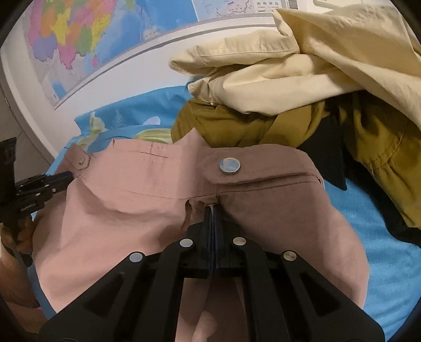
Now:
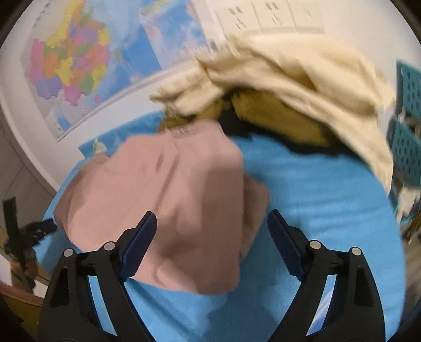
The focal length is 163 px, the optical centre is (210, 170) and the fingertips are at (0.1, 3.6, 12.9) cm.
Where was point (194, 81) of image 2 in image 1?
[274, 49]
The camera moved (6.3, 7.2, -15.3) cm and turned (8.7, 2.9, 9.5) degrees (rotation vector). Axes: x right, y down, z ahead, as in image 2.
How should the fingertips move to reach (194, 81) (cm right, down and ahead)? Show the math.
In image 1: (274, 49)
Lens distortion: too large to triangulate
Estimated depth ≈ 26.7 cm
Right of the camera ≈ -3.0 cm
Down from the camera ≈ -16.5 cm
Offset = (right, down, depth) − fingertips = (-3.0, -16.5, 26.7) − (0.1, 3.6, 12.9) = (-3.1, -20.1, 13.8) cm
Between the fingers? no
